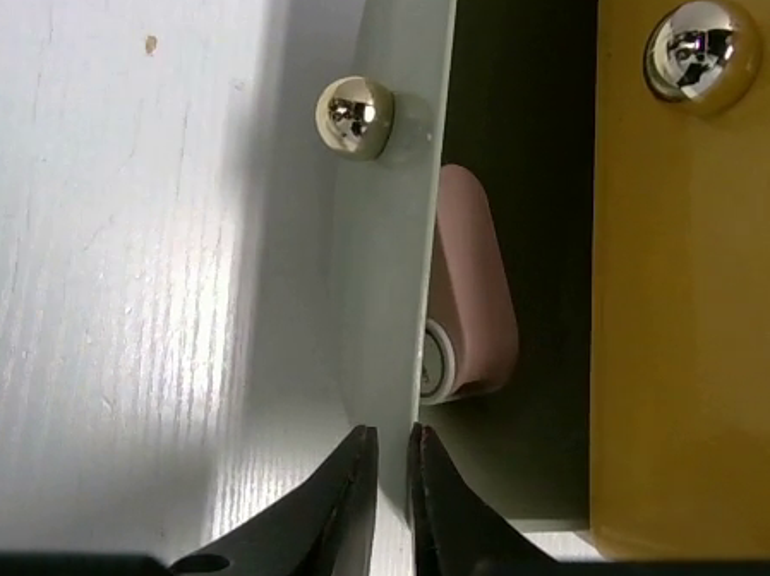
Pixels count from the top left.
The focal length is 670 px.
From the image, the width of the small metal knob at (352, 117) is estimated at 0.02 meters.
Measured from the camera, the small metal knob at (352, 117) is 0.18 meters away.
